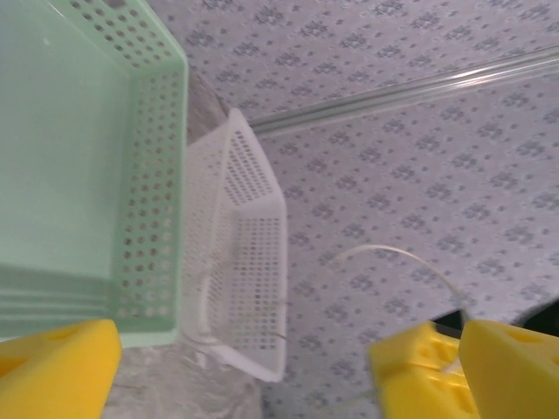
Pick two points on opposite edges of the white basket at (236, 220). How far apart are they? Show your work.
True size ≈ 34.9 cm
Edges: (233, 366), (237, 109)
Size in the image = √((237 − 233)² + (366 − 109)²) = 257 px
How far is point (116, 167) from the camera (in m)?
0.387
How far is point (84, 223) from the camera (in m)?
0.333
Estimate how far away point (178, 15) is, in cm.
54.5
